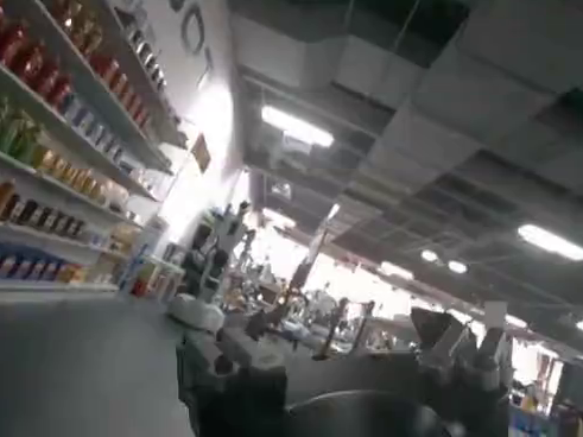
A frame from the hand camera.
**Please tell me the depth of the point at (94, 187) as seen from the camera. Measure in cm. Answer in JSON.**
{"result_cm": 323.3}

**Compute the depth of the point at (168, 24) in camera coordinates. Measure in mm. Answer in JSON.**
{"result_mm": 4035}

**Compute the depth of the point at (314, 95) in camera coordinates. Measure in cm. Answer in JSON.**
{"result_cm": 693.2}

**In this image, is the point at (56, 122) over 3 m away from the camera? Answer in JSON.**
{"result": false}

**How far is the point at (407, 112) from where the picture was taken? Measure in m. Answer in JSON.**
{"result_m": 5.302}

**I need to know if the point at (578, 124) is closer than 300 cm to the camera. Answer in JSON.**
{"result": false}

